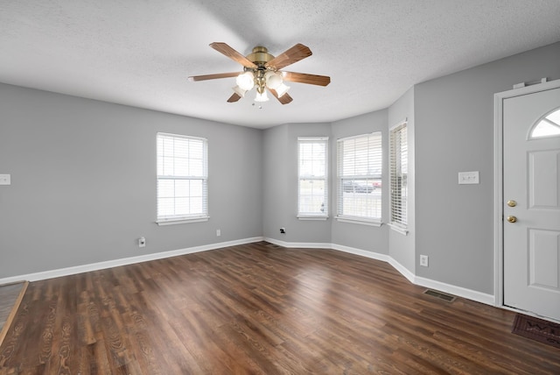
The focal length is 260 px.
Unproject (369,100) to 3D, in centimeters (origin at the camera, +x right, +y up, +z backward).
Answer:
(136, 132, -387)

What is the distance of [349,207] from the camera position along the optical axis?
487cm

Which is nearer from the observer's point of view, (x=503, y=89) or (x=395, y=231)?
(x=503, y=89)

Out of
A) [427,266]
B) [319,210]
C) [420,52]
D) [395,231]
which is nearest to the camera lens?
[420,52]

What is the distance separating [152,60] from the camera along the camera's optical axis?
2.64 metres

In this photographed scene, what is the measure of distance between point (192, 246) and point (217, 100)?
272 centimetres

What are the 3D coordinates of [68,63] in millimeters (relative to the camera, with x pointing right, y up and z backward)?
(-2245, 1315, -2723)

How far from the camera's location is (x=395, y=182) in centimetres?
407

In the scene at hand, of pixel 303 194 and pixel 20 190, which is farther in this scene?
pixel 303 194

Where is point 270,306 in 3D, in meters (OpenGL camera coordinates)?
(-0.10, -1.24, -2.68)

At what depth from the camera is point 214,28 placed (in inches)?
83.0

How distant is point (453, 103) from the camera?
2.96 meters

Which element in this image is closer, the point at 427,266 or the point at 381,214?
the point at 427,266

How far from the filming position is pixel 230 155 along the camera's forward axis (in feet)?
17.7

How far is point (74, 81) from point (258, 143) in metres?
3.37

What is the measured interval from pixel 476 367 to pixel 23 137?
5328mm

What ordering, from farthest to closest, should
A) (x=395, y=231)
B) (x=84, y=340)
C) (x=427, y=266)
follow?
(x=395, y=231)
(x=427, y=266)
(x=84, y=340)

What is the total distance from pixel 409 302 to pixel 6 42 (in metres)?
4.63

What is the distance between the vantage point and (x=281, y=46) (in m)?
2.37

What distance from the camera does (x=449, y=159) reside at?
2998mm

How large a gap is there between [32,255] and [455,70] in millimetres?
5734

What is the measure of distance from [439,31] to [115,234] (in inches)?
189

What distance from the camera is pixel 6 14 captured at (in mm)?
1938
